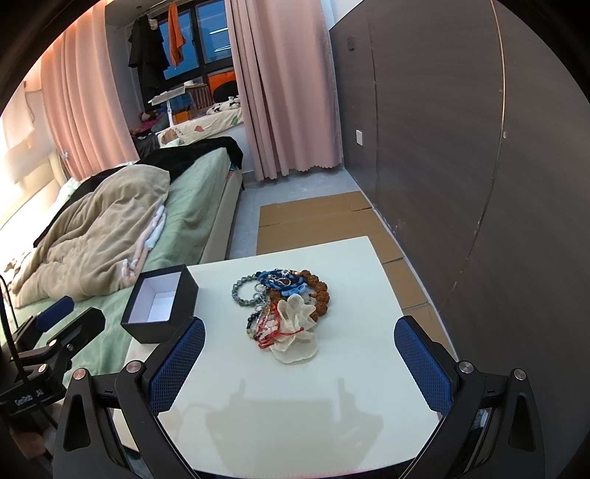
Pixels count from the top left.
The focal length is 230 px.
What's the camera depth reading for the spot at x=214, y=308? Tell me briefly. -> Its depth is about 0.340m.
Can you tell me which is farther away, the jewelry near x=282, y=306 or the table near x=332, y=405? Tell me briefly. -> It would be the jewelry.
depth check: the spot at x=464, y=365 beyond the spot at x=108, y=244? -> No.
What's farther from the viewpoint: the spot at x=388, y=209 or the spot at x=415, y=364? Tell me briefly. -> The spot at x=388, y=209 is further away.
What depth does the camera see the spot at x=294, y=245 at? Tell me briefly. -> Somewhere near 1.126m.
